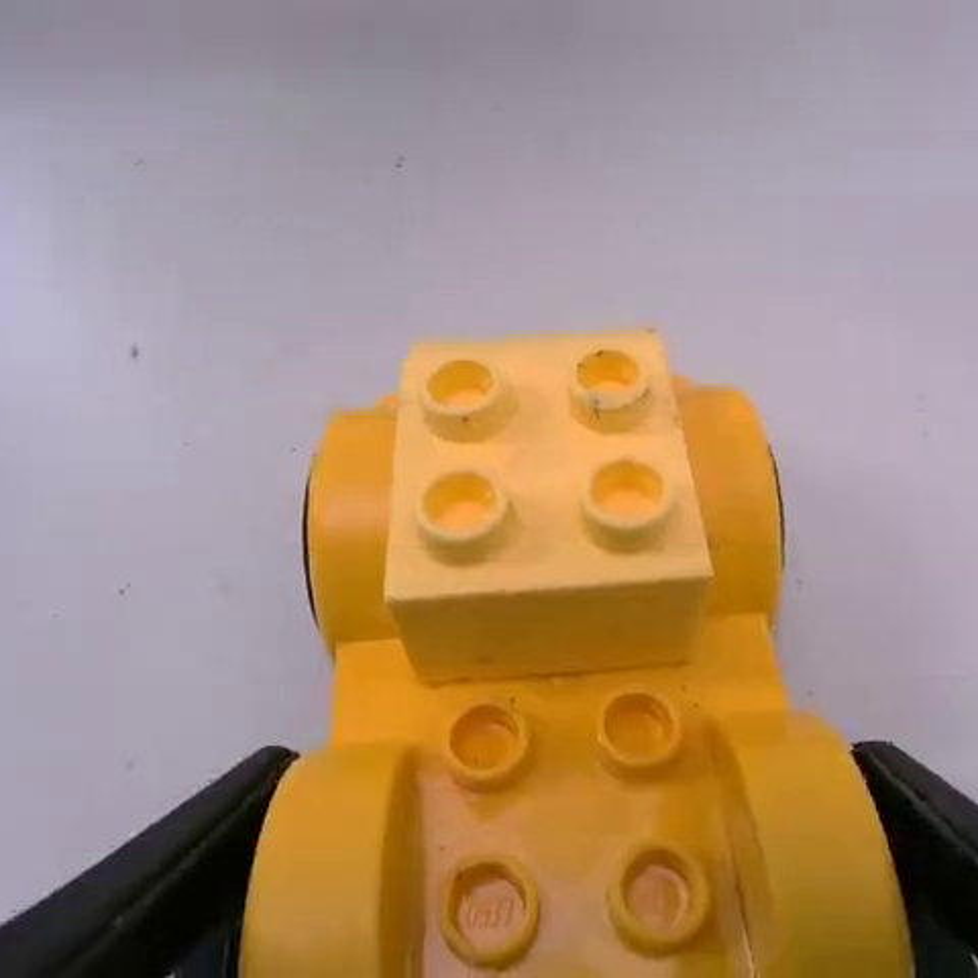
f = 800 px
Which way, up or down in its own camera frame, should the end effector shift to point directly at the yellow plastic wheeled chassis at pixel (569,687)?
up
